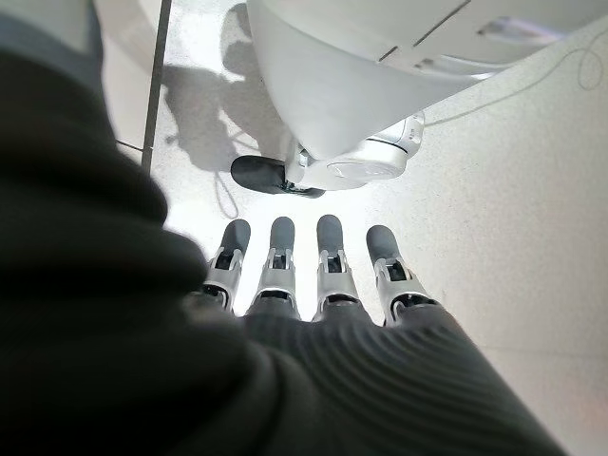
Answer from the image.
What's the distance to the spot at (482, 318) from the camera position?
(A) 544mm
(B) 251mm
A
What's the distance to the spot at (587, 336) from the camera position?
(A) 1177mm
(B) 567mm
B
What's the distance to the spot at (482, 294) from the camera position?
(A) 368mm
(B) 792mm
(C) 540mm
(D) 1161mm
C
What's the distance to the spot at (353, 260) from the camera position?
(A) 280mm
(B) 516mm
B
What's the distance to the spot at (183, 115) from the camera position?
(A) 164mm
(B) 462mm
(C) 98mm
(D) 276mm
B
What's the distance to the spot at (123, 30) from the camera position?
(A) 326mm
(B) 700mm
A
